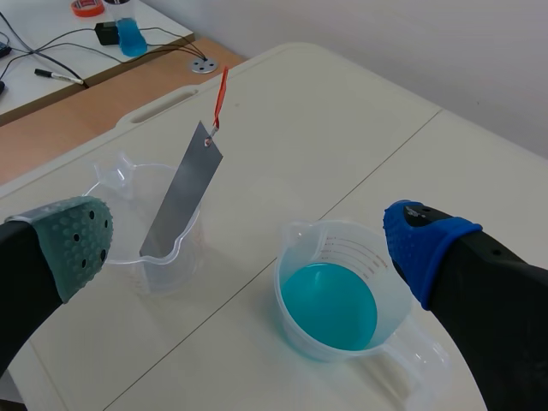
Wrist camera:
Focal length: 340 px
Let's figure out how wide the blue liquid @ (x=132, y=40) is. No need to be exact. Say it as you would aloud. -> Sixty-one millimetres
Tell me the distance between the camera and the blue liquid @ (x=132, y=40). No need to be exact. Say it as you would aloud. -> Eight hundred seventy-one millimetres
